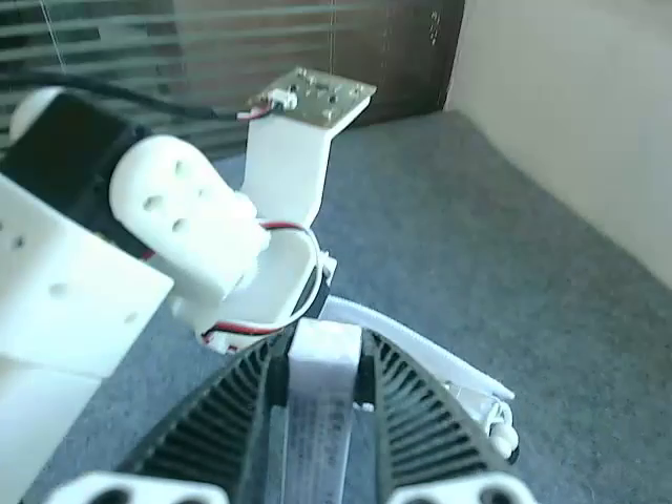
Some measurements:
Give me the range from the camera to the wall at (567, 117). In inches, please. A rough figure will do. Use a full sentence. The estimated depth of the wall at (567, 117) from the camera is 23in.
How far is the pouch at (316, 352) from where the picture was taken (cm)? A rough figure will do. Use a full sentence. The pouch at (316, 352) sits 12cm from the camera.
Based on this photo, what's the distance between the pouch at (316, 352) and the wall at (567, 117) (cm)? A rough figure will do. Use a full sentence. The direct distance between the pouch at (316, 352) and the wall at (567, 117) works out to 58cm.
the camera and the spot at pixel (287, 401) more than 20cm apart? no
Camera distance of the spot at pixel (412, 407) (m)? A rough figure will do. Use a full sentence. Measured from the camera, the spot at pixel (412, 407) is 0.10m away.
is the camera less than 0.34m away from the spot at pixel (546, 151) no
